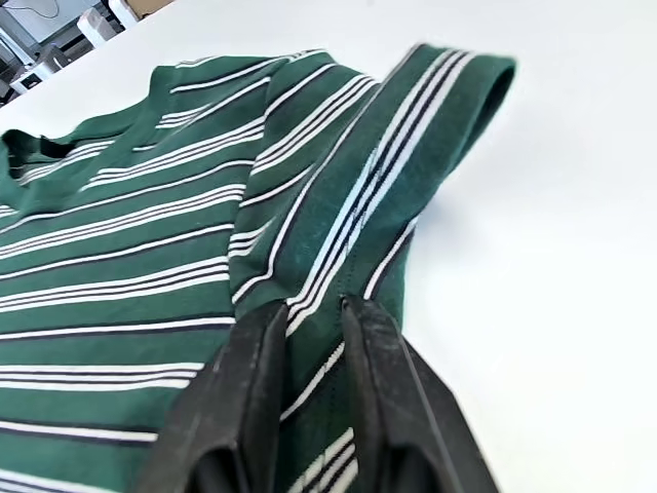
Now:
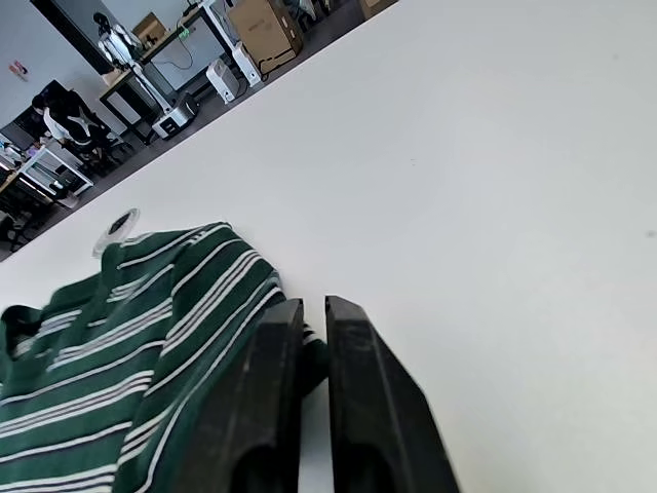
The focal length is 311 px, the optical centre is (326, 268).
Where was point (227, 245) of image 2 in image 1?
moved
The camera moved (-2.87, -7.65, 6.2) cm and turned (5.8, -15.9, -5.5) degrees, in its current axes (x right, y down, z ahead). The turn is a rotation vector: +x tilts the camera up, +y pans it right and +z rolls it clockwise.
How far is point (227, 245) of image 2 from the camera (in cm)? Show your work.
In image 1: it moved, so can't triangulate
Depth ≈ 17.0 cm
